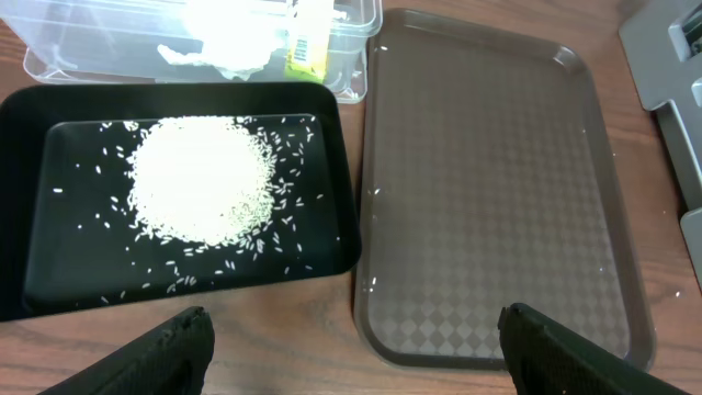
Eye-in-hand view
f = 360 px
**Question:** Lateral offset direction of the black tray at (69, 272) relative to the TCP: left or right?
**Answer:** left

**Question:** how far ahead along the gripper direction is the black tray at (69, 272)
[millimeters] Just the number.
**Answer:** 152

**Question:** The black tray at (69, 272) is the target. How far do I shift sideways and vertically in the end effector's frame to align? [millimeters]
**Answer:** left by 224 / down by 103

